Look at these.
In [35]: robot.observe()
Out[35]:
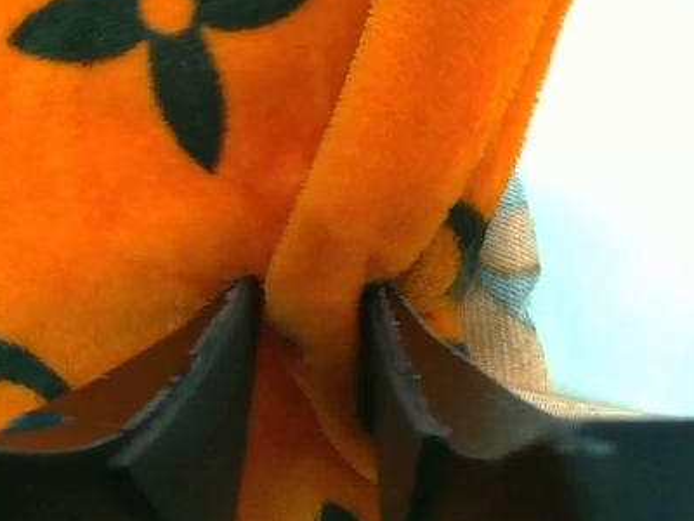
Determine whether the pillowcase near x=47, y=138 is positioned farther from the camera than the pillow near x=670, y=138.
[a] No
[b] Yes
a
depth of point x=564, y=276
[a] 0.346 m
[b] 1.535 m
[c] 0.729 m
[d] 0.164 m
d
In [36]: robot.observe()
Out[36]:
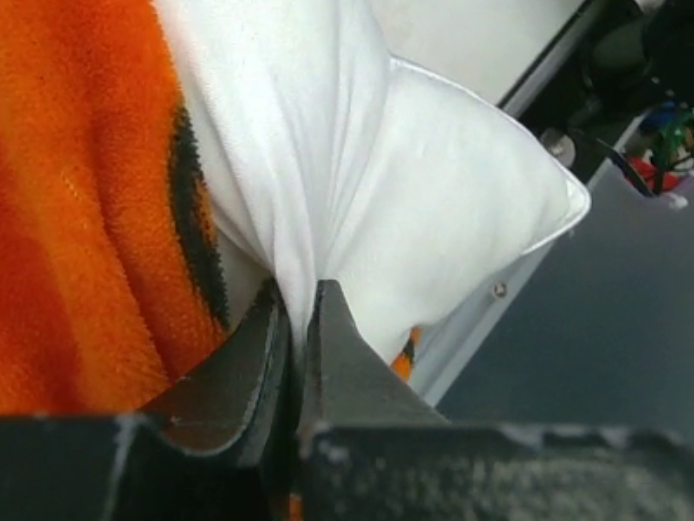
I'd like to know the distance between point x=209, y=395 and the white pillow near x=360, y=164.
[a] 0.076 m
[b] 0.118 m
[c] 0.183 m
a
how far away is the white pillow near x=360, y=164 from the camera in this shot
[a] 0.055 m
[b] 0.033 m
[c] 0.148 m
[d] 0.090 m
c
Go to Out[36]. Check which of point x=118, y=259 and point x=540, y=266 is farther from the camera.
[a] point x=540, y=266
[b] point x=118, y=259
a
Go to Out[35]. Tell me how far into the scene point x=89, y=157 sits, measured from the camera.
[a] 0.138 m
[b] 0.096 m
a
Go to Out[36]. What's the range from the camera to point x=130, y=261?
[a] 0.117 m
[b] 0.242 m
a
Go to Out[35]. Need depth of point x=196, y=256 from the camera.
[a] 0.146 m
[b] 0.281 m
a
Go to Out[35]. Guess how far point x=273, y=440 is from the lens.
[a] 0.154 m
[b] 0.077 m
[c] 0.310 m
a
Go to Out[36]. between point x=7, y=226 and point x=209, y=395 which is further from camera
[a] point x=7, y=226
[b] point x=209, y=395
a
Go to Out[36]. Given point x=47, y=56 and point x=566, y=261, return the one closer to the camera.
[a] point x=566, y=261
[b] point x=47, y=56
b
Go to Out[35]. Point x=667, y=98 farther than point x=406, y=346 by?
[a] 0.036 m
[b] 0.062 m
b
